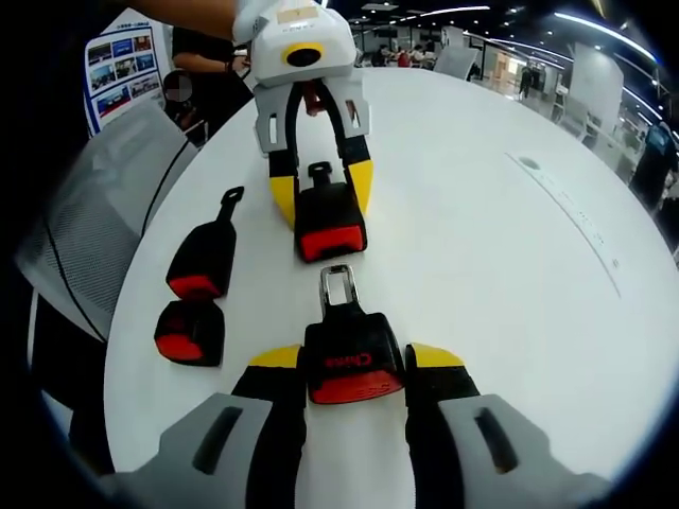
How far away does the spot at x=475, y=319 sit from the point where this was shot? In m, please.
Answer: It's roughly 0.133 metres from the lens.
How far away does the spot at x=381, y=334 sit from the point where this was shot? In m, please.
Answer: It's roughly 0.109 metres from the lens.
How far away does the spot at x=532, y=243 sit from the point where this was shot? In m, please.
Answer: It's roughly 0.169 metres from the lens.
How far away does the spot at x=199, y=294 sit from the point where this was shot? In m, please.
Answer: It's roughly 0.147 metres from the lens.
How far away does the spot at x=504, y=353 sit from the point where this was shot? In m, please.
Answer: It's roughly 0.113 metres from the lens.
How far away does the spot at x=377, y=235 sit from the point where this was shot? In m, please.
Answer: It's roughly 0.191 metres from the lens.
